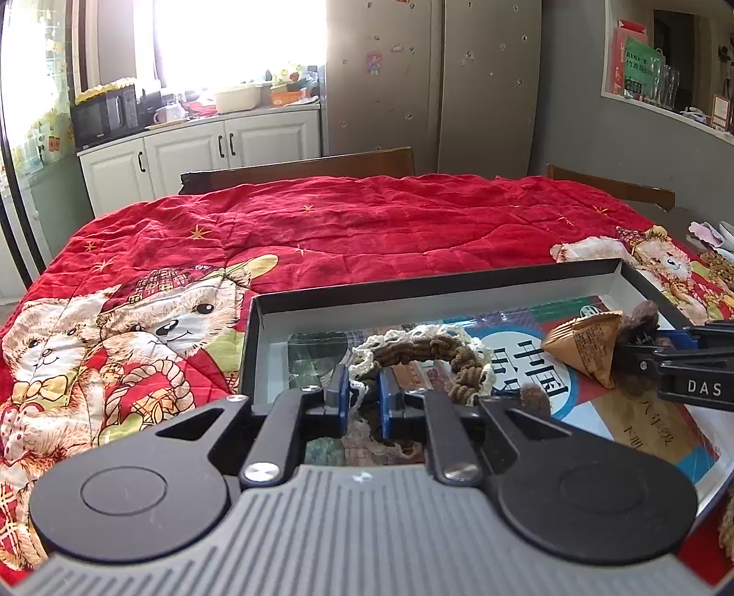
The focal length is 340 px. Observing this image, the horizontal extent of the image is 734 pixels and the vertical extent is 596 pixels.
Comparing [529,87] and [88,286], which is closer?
[88,286]

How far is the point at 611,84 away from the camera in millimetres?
834

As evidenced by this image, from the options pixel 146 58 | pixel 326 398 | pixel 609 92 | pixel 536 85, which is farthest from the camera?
pixel 146 58

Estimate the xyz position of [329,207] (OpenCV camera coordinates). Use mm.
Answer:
(-42, -102, 407)

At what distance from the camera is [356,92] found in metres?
1.117

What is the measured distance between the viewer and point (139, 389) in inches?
7.28

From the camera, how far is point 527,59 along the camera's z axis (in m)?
1.088

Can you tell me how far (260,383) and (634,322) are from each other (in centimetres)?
24.0

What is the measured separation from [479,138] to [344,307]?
134.2 cm

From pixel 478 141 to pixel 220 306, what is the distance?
1.353 metres

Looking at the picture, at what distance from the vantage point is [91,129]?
123.0 centimetres

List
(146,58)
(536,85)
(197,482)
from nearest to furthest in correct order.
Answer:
(197,482), (536,85), (146,58)

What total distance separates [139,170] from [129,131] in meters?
0.224

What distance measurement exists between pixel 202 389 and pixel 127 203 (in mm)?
1860

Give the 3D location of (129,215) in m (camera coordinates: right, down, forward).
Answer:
(-0.340, -0.110, 0.402)

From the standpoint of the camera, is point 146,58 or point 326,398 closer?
point 326,398

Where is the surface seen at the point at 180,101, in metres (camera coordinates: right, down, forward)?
(-1.001, -1.039, 1.457)

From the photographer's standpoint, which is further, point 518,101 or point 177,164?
point 177,164

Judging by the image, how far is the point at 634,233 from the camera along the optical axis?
38.6cm

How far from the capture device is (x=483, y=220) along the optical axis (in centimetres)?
39.2

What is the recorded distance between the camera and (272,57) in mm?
1606

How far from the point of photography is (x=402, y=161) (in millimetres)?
628

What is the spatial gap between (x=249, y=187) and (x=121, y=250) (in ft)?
0.661
